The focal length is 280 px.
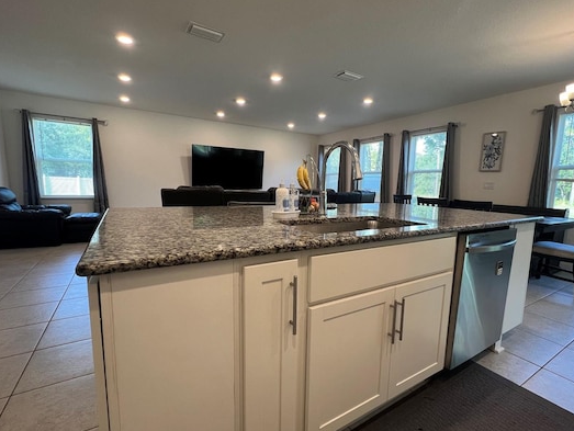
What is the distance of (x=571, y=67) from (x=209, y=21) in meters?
4.02

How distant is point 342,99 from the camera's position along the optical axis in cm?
468

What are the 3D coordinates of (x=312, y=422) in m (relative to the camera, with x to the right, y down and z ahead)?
(0.10, 0.76, 1.00)

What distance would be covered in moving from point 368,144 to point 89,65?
529 centimetres

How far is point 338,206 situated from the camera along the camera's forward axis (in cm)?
231

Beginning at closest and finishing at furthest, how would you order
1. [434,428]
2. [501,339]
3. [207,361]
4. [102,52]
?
[207,361]
[434,428]
[501,339]
[102,52]

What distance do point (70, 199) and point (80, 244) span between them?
4.70ft

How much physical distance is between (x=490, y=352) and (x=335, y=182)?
633 cm

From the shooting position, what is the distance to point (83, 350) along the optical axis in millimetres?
1848

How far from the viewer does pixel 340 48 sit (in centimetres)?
294

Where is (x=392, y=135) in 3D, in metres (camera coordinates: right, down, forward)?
(2.32, -1.74, 5.93)

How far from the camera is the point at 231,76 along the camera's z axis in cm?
391

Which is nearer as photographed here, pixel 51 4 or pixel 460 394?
pixel 460 394

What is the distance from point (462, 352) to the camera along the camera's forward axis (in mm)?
1475

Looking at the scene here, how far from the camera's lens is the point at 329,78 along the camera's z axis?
3.79m

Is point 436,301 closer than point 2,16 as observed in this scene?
Yes

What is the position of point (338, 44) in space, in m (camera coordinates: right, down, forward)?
(0.54, -1.75, 2.86)

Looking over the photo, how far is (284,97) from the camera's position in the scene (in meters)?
4.73

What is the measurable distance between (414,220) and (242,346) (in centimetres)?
112

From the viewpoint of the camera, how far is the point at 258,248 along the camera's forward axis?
812 millimetres

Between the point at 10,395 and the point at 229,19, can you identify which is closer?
the point at 10,395

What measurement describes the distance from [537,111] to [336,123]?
3.79 m

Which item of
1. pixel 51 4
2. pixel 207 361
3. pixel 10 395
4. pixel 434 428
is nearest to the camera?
pixel 207 361
